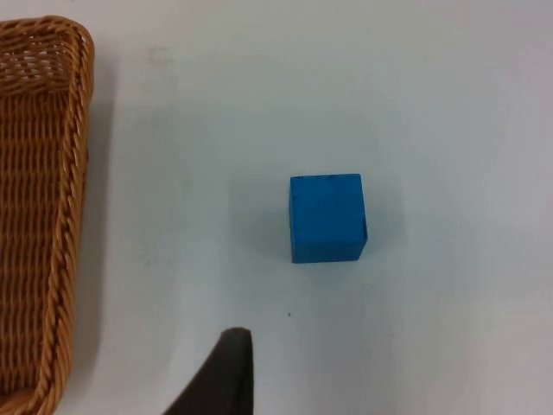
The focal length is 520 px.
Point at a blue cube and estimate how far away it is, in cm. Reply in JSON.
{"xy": [327, 217], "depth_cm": 35.0}
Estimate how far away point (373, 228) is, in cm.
40.2
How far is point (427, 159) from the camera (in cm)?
42.5
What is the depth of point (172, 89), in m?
0.46
